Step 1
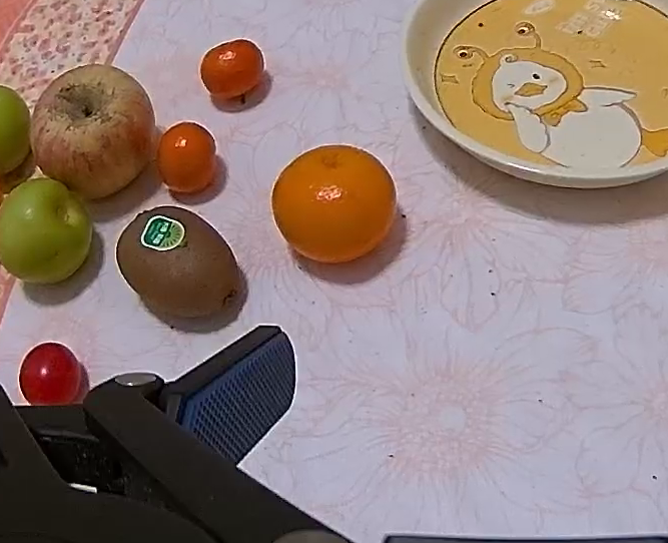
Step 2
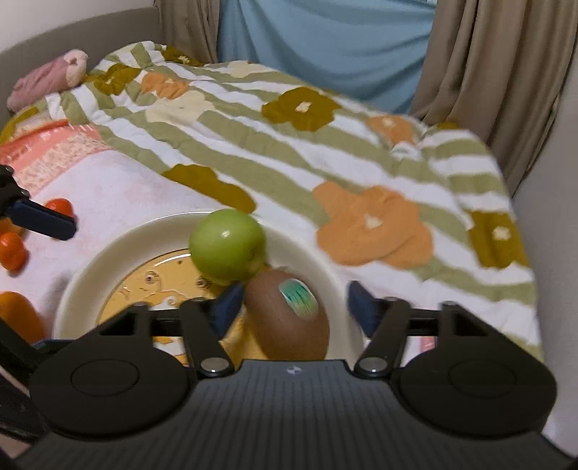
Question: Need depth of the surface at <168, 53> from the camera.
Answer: Somewhere near 110.5 cm.

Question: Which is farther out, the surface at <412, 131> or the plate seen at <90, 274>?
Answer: The surface at <412, 131>, I'd say.

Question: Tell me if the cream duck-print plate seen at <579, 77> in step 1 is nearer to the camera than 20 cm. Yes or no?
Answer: no

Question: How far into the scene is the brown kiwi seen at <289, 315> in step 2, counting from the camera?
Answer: The depth is 12.7 cm.

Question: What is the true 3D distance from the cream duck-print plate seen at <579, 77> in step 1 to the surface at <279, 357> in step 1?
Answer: About 32.9 cm.

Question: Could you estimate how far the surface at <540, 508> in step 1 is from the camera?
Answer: It's roughly 28.7 cm from the lens.

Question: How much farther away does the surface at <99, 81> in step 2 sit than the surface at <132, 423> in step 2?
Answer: That's about 74.0 cm.

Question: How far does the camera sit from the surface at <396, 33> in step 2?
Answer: The camera is 95.2 cm from the surface at <396, 33> in step 2.

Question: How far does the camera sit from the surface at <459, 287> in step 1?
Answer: Close to 35.0 cm.

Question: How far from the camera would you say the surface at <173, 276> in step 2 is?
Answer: Maybe 18.9 cm.

